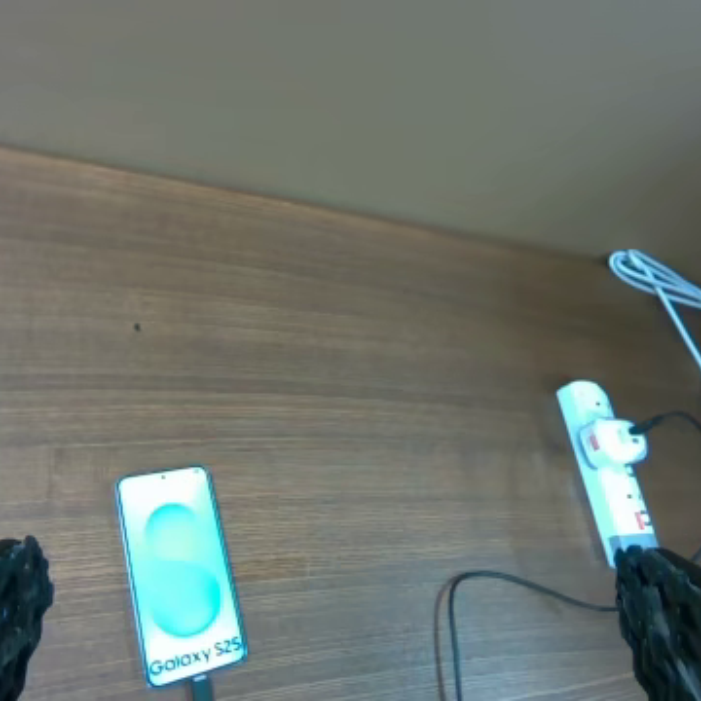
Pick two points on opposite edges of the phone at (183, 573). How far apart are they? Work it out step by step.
Real size: about 6.8 cm
Edge pixels: (130, 583), (228, 565)
Size in the image = sqrt((228 - 130)^2 + (583 - 565)^2) = 100 px
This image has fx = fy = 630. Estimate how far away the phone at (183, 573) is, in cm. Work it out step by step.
Depth = focal length * real size / size in the image = 630 * 6.8 / 100 = 42.8 cm
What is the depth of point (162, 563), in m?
0.445
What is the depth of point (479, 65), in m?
0.556
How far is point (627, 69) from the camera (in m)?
0.586
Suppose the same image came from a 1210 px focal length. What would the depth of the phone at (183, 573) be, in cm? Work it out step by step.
Depth = focal length * real size / size in the image = 1210 * 6.8 / 100 = 82.3 cm
